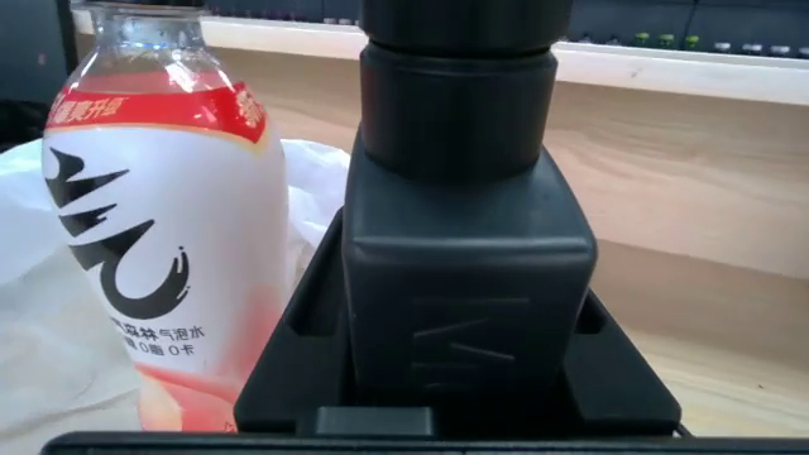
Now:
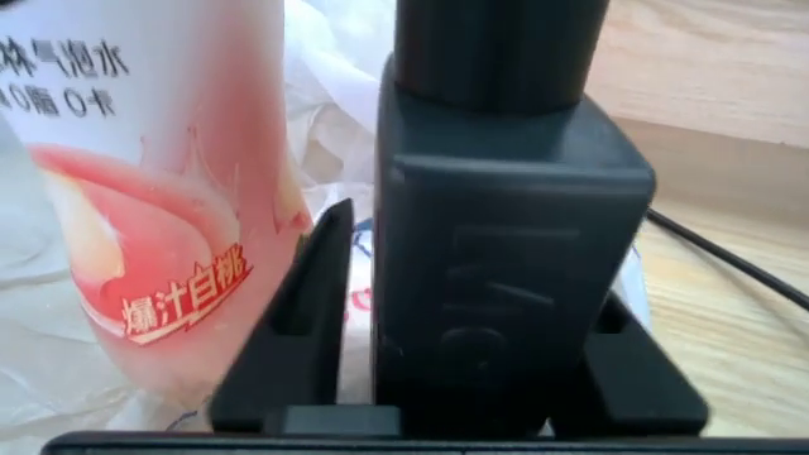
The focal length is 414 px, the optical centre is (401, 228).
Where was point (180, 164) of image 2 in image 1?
[224, 374]
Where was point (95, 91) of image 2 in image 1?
[187, 349]
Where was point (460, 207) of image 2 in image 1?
on the gripper
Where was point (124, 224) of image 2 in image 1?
[188, 406]
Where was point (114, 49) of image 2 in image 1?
[200, 332]
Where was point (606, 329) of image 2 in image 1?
on the gripper
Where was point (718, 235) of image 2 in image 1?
hidden
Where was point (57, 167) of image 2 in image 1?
[155, 378]
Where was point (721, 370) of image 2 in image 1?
out of view
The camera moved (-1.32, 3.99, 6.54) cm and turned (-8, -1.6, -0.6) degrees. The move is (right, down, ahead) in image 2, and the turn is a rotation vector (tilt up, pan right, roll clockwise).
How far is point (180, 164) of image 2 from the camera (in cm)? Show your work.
Same point in image 1: (224, 374)
Lens distortion: small
With the camera's turn undone = (224, 374) rotated by (8, 1.6, 0.6) degrees = (243, 309)
Shift in y = 309 - 164 = 145 px
Pixels from centre = 309 - 228 = 81 px
Depth = (focal length * move down - pixels from centre * move ahead) / shift = (414 * 3.99 - 81 * 6.54) / 145 = (1651.86 - 529.74) / 145 = 1122.12 / 145 = 7.7 cm
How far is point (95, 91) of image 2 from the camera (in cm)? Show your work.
Same point in image 1: (187, 349)
Lens distortion: small
With the camera's turn undone = (187, 349) rotated by (8, 1.6, 0.6) degrees = (207, 285)
Shift in y = 285 - 91 = 194 px
Pixels from centre = 285 - 228 = 57 px
Depth = (focal length * move down - pixels from centre * move ahead) / shift = (414 * 3.99 - 57 * 6.54) / 194 = (1651.86 - 372.78) / 194 = 1279.08 / 194 = 6.6 cm
